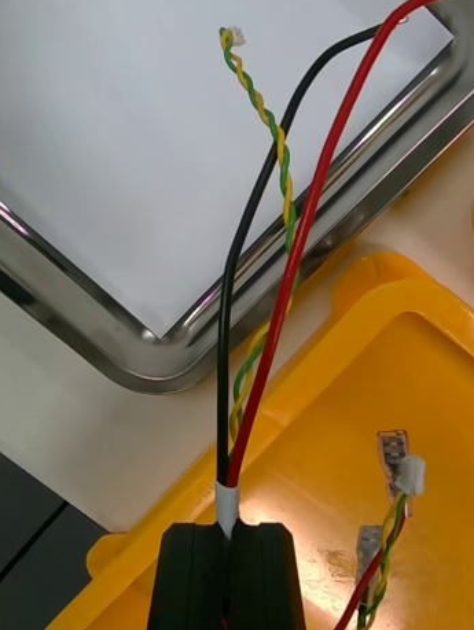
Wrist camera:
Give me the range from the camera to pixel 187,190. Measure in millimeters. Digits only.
273
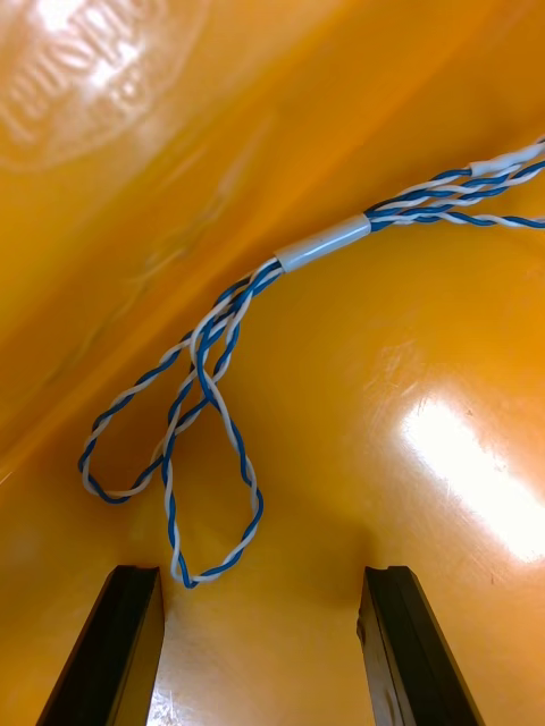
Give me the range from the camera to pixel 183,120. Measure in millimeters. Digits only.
89
